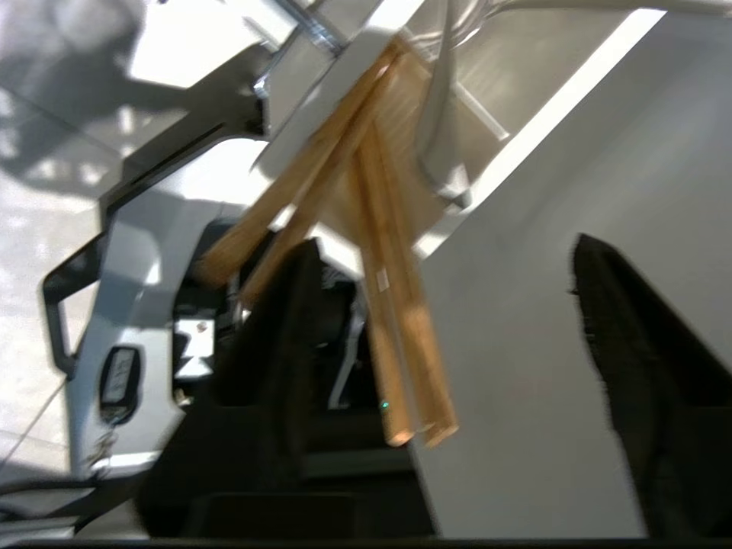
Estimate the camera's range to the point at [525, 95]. roughly 19.2 centimetres
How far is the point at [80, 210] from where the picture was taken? roughly 77.8 centimetres
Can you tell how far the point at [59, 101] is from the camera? roughly 70.2 centimetres
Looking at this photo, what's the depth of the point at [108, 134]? roughly 73.2 centimetres
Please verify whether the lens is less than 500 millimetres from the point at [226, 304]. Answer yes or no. no
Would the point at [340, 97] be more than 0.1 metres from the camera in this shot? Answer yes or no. yes
